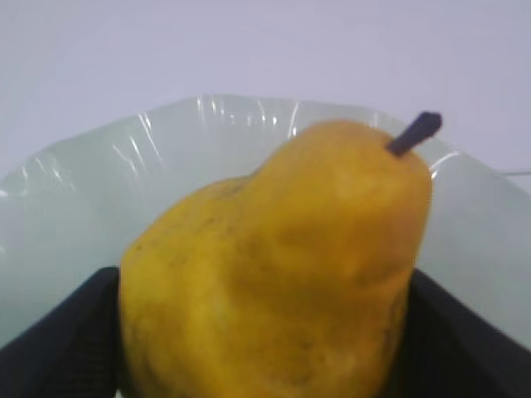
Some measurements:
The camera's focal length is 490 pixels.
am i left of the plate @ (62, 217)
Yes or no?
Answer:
No
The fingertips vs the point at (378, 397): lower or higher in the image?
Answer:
Higher
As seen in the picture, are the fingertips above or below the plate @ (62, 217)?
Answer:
Below
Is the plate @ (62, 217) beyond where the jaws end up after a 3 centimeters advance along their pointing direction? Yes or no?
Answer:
Yes
